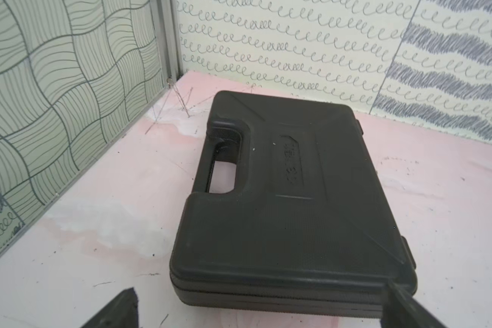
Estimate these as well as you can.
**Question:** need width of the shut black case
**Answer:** approx. 0.176 meters

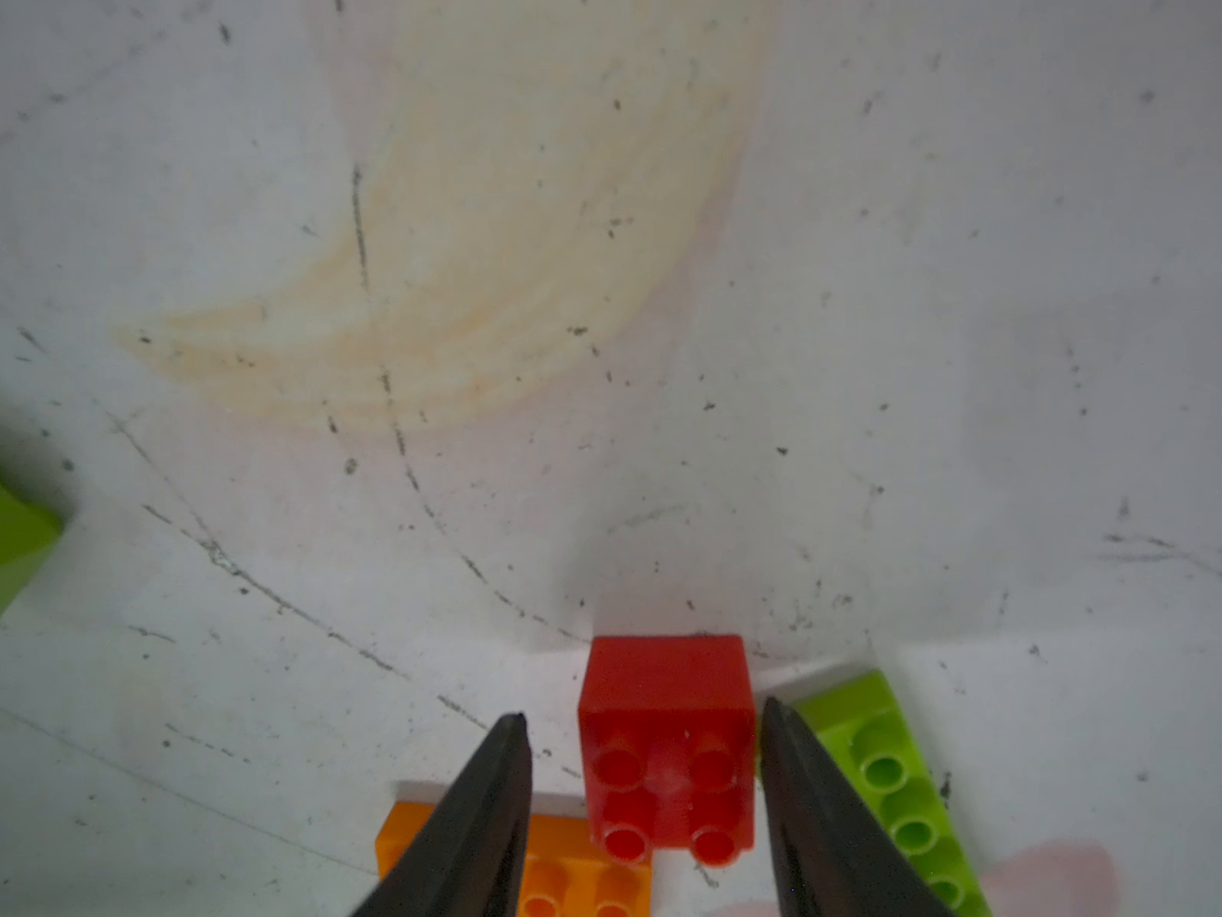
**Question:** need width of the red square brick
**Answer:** approx. 0.030 meters

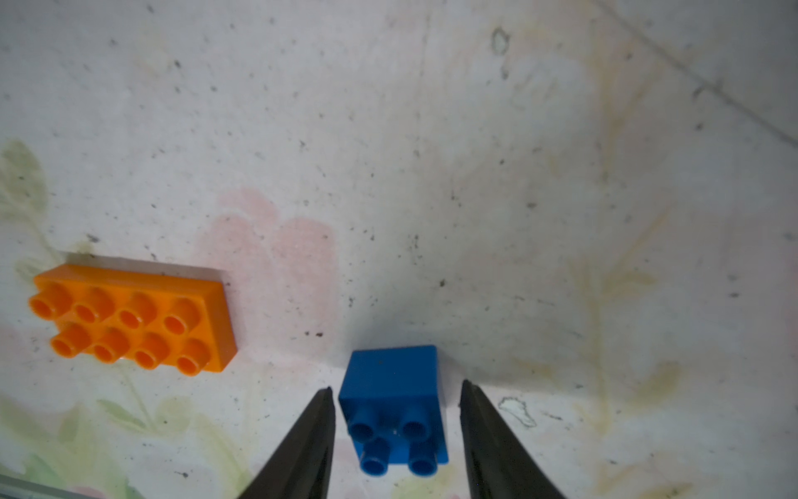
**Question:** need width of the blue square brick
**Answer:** approx. 0.029 meters

